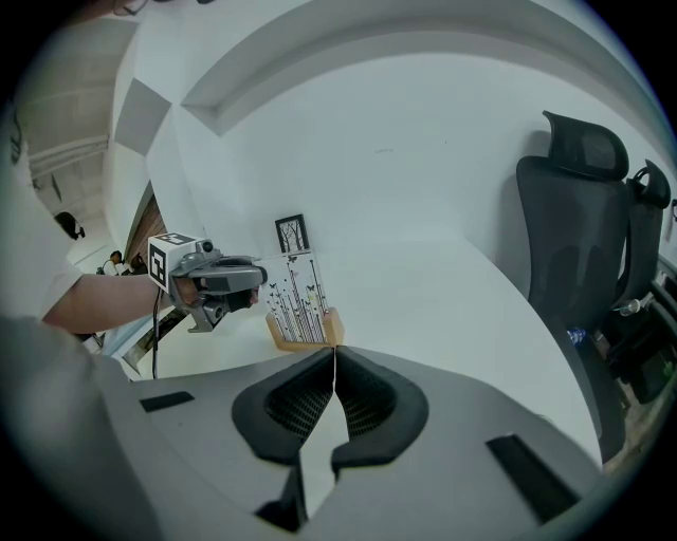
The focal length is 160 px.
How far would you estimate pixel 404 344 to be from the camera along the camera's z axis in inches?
7.88

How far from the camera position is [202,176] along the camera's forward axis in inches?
16.26

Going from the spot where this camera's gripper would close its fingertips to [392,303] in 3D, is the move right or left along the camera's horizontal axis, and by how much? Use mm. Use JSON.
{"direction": "right", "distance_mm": 105}

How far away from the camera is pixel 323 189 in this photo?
1.544 feet

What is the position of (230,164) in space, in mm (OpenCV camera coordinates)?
(-428, -410, 496)

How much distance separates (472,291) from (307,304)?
11.51 inches

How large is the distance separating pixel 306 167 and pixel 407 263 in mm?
416

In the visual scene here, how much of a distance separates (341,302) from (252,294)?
0.163m

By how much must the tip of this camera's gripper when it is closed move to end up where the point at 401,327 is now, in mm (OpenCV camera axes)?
(105, 39, 121)

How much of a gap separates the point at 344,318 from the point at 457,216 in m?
0.439

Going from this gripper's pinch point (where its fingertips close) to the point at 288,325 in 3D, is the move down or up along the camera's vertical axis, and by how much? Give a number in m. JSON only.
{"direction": "down", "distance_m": 0.030}

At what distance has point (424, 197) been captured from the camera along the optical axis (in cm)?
40.4

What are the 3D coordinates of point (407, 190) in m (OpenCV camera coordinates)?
(0.199, -0.220, 0.409)

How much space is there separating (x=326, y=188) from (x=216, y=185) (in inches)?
16.43

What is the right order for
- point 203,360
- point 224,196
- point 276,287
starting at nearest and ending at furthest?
point 276,287
point 203,360
point 224,196

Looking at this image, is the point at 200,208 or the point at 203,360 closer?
the point at 203,360

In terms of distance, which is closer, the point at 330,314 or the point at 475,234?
the point at 330,314

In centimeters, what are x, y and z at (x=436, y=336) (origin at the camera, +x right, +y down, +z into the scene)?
(14.0, 9.9, 19.6)

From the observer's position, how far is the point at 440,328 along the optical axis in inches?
8.09

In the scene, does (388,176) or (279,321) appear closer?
(279,321)

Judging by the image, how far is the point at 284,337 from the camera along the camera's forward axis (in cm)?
21.9

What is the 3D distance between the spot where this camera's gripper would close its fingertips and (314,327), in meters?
0.104

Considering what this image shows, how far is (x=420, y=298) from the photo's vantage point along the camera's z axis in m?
0.267

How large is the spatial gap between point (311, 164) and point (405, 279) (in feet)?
1.410

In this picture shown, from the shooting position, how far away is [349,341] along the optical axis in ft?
0.740

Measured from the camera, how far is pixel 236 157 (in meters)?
0.479

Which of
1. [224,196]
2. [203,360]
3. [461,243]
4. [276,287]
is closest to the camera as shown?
[276,287]
